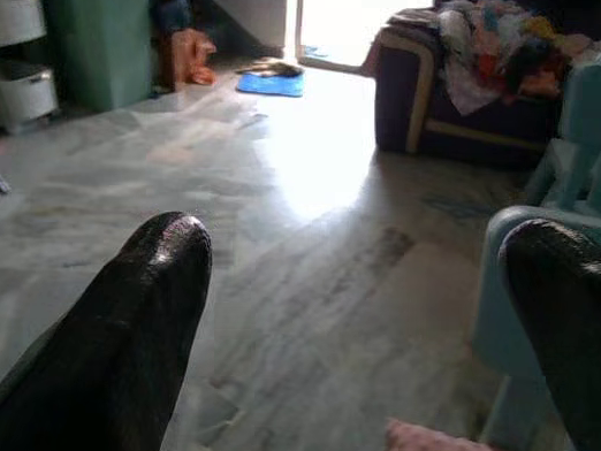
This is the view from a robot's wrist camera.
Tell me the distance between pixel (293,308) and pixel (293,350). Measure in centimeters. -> 13.0 cm
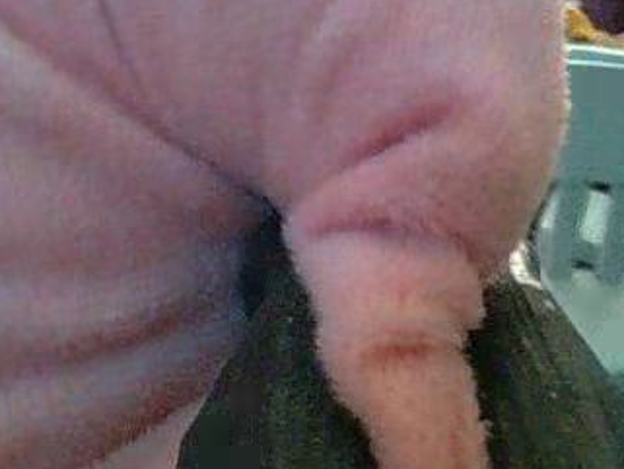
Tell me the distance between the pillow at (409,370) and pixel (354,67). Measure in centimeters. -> 2.9 cm
